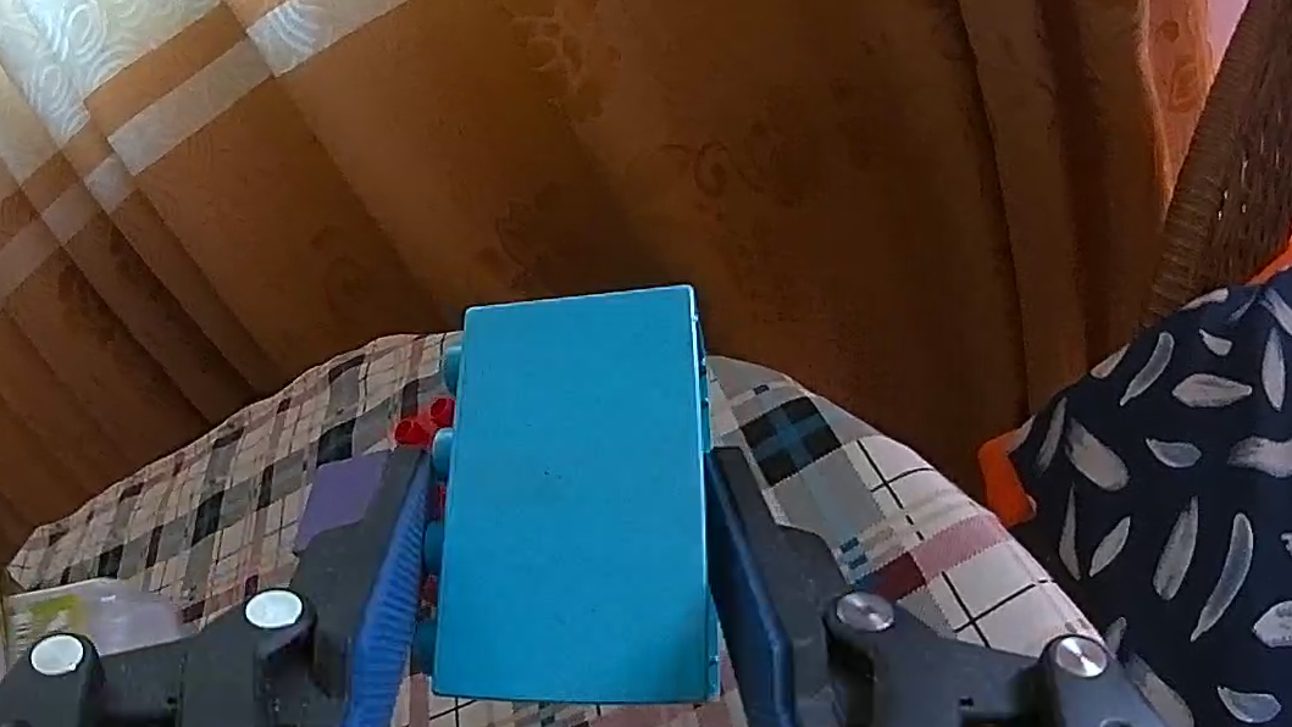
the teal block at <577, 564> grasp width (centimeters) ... 3.7
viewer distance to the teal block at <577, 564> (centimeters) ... 9.6
